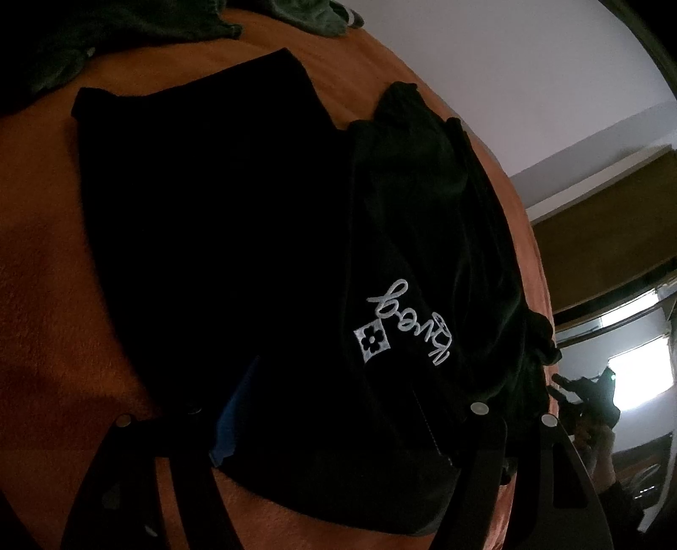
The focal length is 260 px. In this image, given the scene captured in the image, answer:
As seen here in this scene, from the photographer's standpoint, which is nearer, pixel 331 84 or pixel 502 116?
pixel 331 84

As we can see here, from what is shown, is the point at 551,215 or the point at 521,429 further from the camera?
the point at 551,215

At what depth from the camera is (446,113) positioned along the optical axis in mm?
587

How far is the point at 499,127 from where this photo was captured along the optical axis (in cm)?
79.8

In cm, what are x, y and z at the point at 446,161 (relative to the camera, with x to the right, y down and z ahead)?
(15.2, -17.4, 31.3)

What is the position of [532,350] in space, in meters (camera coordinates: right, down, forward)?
(0.337, 0.112, 0.348)

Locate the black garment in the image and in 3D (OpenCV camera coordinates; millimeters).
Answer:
(262, 237), at (-42, -27, 140)

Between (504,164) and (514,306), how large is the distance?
102.1cm

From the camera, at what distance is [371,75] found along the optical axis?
0.36 metres

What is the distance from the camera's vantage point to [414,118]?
0.31 metres

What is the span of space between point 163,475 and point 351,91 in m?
0.42

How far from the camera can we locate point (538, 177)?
0.90m

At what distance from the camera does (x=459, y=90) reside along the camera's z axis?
0.74 metres

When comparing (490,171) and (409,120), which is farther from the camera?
(490,171)

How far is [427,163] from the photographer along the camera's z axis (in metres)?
0.27

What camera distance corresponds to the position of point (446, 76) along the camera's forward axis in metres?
0.71

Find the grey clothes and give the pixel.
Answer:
[127, 25]

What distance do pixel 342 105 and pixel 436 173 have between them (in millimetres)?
138

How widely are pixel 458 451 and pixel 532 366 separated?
41.5 cm
